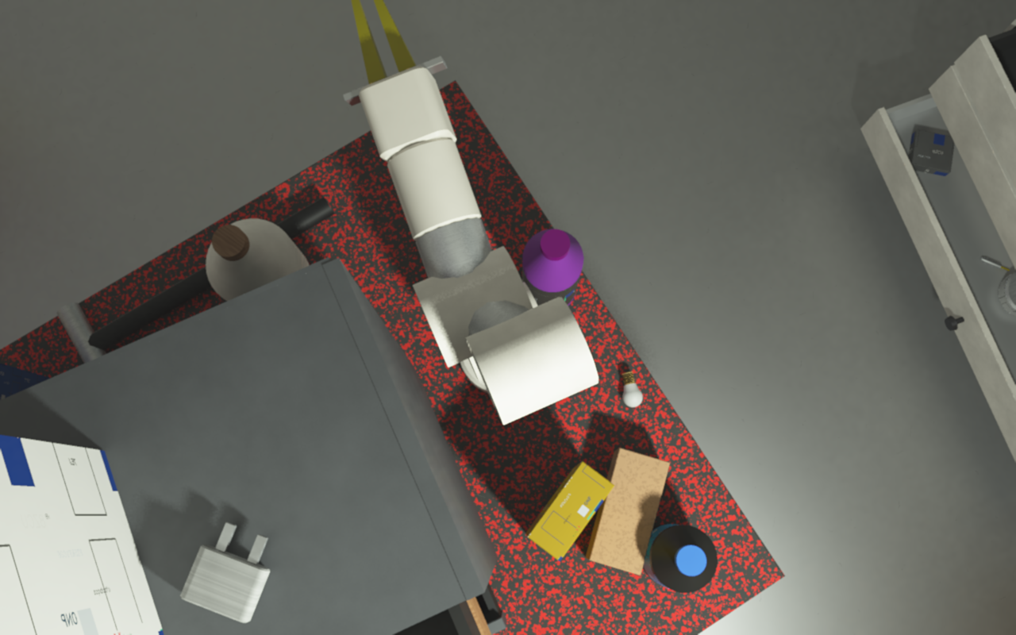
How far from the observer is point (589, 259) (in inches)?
79.42

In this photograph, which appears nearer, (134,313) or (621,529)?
(621,529)

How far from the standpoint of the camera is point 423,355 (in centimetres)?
120.6

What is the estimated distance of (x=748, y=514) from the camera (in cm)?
192.1

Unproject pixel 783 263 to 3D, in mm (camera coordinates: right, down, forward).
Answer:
(546, -106, 2013)

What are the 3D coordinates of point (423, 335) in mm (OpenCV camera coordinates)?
(-101, 21, 1211)

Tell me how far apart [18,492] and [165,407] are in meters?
0.151

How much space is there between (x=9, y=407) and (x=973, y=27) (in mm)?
2043

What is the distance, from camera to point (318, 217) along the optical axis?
1.218 meters

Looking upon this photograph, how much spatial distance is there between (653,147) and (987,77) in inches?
25.02

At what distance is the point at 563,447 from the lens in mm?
1185

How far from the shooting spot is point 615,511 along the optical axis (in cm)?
110.6

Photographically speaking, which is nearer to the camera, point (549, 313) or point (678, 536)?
point (549, 313)

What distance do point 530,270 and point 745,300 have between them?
1.029 m

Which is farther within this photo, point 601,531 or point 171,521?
point 601,531

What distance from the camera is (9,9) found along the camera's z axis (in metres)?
2.129

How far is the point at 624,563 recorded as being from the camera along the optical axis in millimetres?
1096

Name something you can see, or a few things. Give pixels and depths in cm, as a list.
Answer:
- charger (227, 578): 63.6 cm
- bulb (631, 390): 117.5 cm
